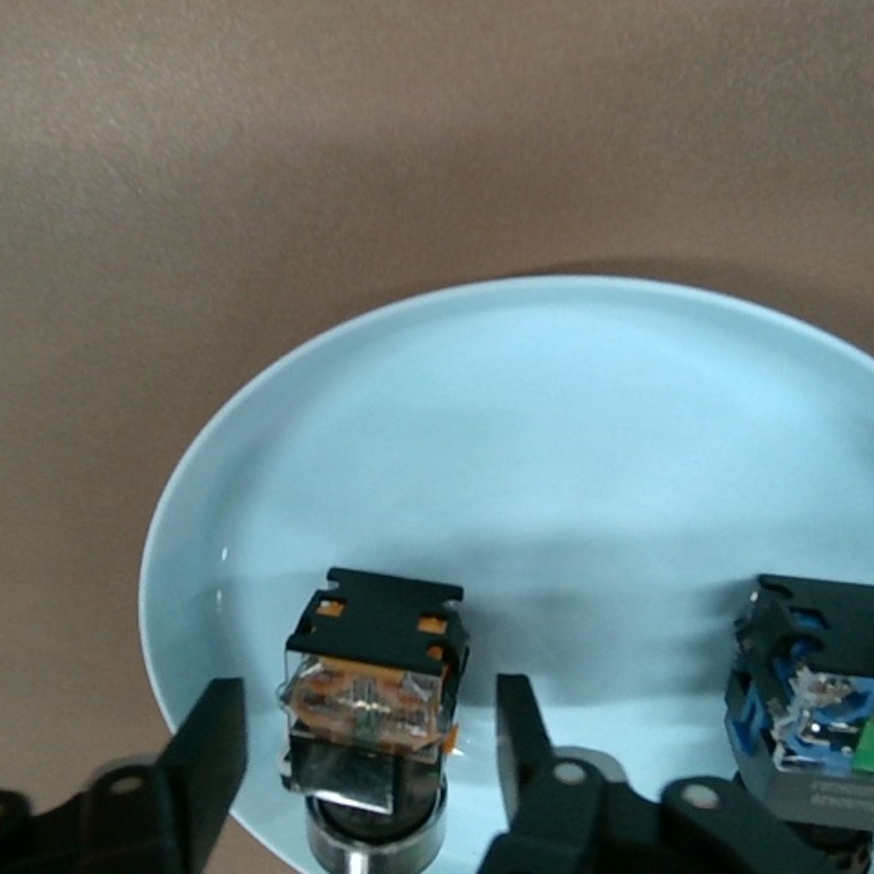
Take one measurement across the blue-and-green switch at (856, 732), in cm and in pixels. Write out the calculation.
Actual span: about 4.7 cm
Opposite edges: (846, 827), (872, 586)
Span in the image = sqrt((872 - 846)^2 + (827 - 586)^2) = 242 px
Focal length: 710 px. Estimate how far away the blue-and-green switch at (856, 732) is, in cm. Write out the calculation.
Distance = focal length * actual span / span in the image = 710 * 4.7 / 242 = 13.8 cm
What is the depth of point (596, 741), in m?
0.174
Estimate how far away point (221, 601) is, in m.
0.171
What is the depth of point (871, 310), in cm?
12.4
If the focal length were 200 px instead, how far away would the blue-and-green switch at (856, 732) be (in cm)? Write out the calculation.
Distance = focal length * actual span / span in the image = 200 * 4.7 / 242 = 3.9 cm
